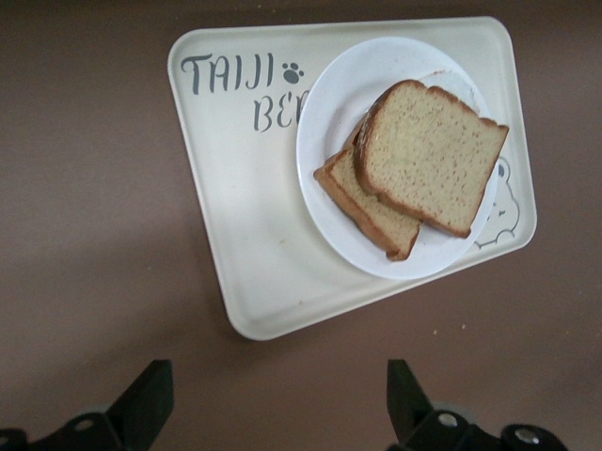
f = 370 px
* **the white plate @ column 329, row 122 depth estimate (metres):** 0.329
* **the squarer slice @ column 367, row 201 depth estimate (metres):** 0.322
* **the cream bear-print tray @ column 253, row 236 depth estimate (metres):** 0.324
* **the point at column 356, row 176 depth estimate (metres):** 0.314
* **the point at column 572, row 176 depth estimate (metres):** 0.474
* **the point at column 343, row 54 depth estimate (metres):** 0.311
